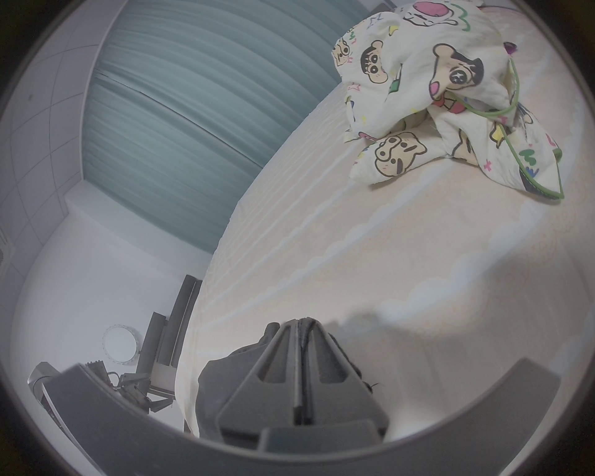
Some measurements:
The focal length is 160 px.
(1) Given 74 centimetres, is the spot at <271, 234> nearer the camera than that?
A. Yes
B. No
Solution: A. Yes
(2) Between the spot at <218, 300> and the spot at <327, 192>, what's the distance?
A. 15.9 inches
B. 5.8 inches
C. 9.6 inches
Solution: A. 15.9 inches
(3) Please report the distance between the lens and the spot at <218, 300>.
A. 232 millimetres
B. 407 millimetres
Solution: B. 407 millimetres
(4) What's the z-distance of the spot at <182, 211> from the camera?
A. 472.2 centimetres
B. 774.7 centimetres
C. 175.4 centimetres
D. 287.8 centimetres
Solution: C. 175.4 centimetres
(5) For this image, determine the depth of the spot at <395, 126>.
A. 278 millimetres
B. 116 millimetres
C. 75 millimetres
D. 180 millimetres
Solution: B. 116 millimetres
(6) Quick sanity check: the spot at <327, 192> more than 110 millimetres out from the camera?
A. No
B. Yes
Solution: B. Yes
